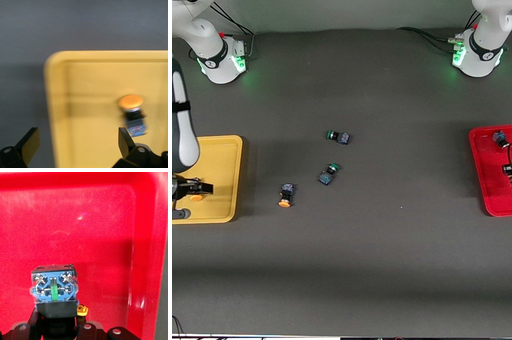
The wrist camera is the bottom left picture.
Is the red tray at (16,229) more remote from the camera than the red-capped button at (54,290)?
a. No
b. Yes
b.

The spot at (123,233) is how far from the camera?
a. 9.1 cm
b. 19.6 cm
b.

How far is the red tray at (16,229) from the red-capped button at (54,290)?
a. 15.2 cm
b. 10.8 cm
b.

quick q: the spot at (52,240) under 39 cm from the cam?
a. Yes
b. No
a.

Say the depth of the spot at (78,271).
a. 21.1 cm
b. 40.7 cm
a.

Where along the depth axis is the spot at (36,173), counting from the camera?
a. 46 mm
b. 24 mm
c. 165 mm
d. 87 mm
c.

